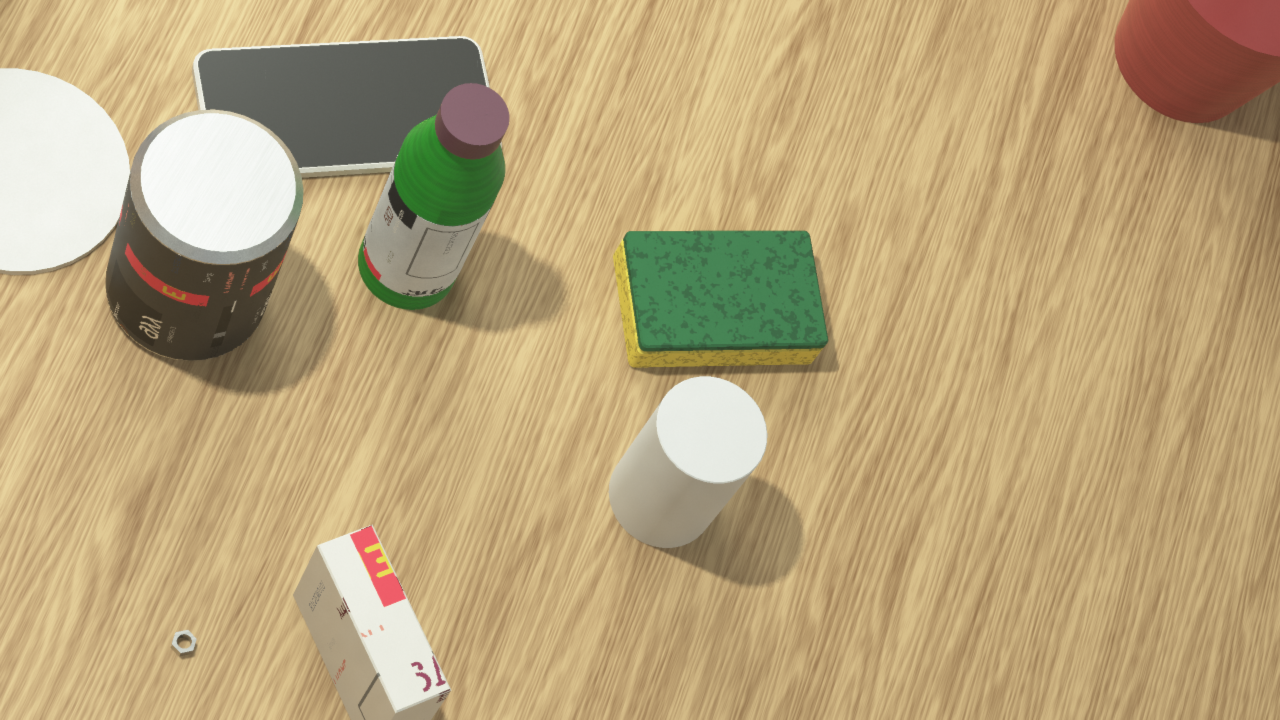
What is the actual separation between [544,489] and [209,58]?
0.855 ft

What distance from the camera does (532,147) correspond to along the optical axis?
140.5cm

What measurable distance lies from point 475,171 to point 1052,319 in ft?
1.139

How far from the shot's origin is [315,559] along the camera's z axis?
1231mm

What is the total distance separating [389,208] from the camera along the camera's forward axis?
1290mm

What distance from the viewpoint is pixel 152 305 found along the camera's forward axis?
126.5 centimetres

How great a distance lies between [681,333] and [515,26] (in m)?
0.189

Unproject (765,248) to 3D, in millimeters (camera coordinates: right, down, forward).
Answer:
(60, -54, 1387)

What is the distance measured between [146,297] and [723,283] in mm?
279

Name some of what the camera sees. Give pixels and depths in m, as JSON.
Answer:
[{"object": "bottle", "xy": [436, 200], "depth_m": 1.257}, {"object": "nut", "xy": [188, 637], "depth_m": 1.255}]

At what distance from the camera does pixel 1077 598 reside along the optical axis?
138.5 centimetres

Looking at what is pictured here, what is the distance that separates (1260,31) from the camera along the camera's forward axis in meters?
1.428

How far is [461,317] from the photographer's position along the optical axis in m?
1.357

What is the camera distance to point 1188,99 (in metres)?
1.491

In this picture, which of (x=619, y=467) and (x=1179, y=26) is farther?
(x=1179, y=26)

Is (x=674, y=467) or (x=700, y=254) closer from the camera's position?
(x=674, y=467)

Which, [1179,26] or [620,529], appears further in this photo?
[1179,26]

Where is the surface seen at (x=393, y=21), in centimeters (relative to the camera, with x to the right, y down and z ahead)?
(-12.1, -16.6, 141.3)
